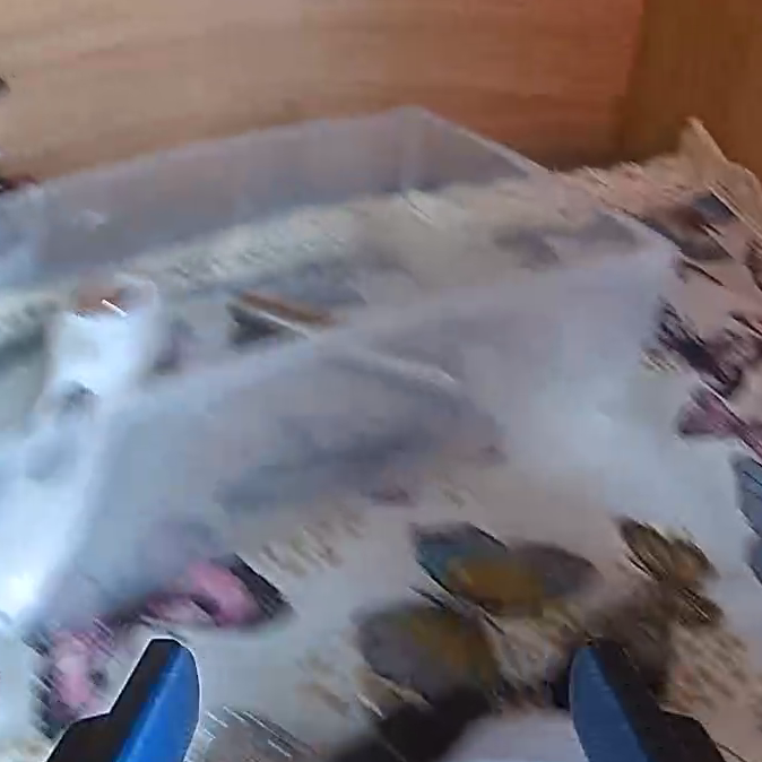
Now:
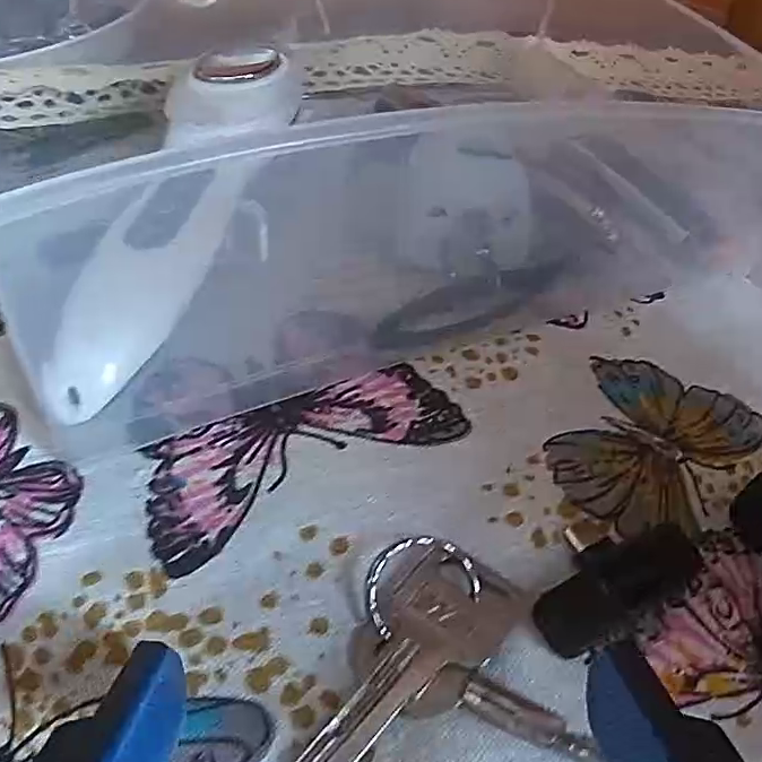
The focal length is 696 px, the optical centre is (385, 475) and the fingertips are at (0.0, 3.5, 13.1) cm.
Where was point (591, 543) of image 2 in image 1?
[389, 707]
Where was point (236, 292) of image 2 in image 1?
[108, 513]
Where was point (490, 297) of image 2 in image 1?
[327, 482]
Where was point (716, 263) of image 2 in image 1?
[556, 412]
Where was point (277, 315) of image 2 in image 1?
[139, 528]
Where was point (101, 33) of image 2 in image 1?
[3, 262]
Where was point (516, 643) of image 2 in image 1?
out of view
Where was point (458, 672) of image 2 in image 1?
out of view
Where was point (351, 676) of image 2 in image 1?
out of view
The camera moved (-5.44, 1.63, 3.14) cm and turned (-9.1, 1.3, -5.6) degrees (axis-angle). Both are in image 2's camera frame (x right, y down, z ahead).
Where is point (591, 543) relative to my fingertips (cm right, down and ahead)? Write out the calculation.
Same point in image 1: (389, 707)
Lens distortion: small
Corrected for the turn = (389, 707) rotated by (9.1, -1.3, 5.6) degrees = (357, 588)
Disparity in x = 357 − 591 = -234 px
Pixels from centre = 357 − 385 = -28 px
Depth = (focal length × move right − pixels from centre × move ahead) ÷ disparity = (696 × (-5.44) − (-28) × 3.14) ÷ (-234) = (-3786.24 − (-87.92)) ÷ (-234) = -3698.32 ÷ (-234) = 15.8 cm
Right of the camera = (x − centre x) × depth ÷ focal length = (591 − 385) × 15.8 ÷ 696 = 4.7 cm
Down from the camera = (y − centre y) × depth ÷ focal length = (543 − 475) × 15.8 ÷ 696 = 1.5 cm
Offset = (right, down, depth) − fingertips = (4.7, 1.5, 15.8) − (0.0, 3.5, 13.1) = (4.7, -2.0, 2.7) cm
Between the fingers? no
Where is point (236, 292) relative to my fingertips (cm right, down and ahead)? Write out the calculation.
Same point in image 1: (108, 513)
Lens distortion: too large to triangulate
Estimated depth ≈ 12.6 cm
Right of the camera = (x − centre x) × depth ÷ focal length = (236 − 385) × 12.6 ÷ 696 = -2.7 cm
Down from the camera = (y − centre y) × depth ÷ focal length = (292 − 475) × 12.6 ÷ 696 = -3.3 cm
Offset = (right, down, depth) − fingertips = (-2.7, -3.3, 12.6) − (0.0, 3.5, 13.1) = (-2.7, -6.8, -0.5) cm
Between the fingers? no
